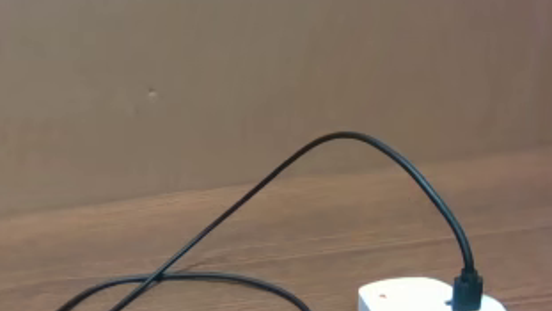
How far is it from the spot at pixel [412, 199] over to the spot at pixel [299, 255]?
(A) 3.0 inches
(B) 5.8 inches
B
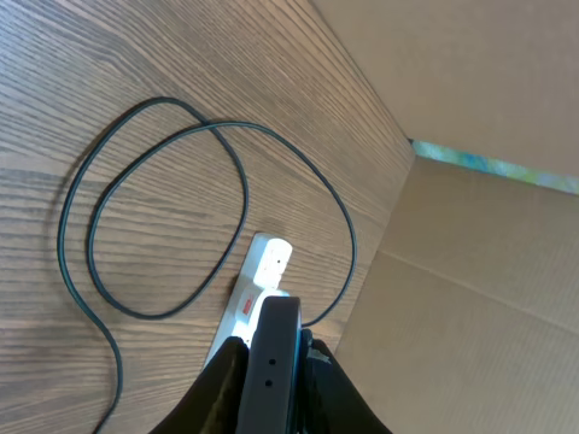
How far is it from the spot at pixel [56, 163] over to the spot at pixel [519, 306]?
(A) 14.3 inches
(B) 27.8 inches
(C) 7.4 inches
B
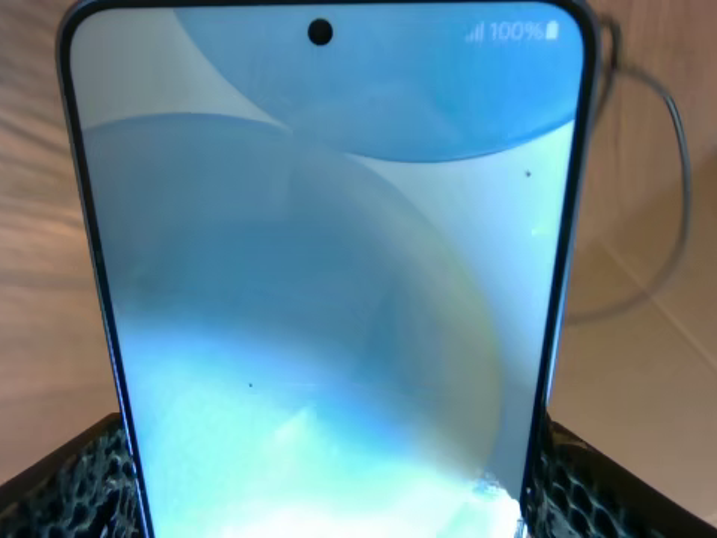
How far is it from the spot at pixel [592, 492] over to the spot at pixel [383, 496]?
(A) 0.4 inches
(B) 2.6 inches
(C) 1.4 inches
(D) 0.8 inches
C
